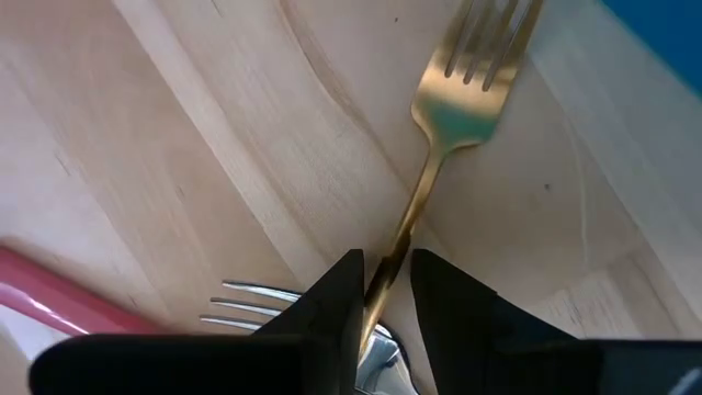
The lateral move that lines the hand up with the blue container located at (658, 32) is 0.06m right.
In this image, the red handle sits on the gripper's left.
In the wrist view, the vertical jog that puts the tool tip in line with the blue container is 0.06m up.
The planar move that aligns the end effector with the gold fork is 0.02m right and 0.05m up.
